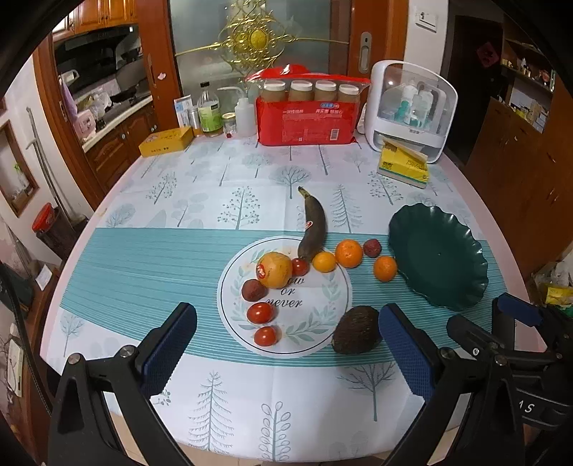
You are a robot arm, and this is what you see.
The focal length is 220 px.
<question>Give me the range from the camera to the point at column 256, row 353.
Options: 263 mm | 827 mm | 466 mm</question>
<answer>263 mm</answer>
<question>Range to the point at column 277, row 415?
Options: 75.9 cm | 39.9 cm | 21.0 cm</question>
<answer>21.0 cm</answer>
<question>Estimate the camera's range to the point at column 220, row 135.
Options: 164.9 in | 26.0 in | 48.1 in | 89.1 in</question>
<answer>26.0 in</answer>
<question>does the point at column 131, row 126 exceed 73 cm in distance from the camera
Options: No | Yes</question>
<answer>Yes</answer>
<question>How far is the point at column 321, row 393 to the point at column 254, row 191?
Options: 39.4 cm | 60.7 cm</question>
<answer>39.4 cm</answer>
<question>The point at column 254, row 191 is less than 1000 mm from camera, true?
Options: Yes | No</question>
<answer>Yes</answer>
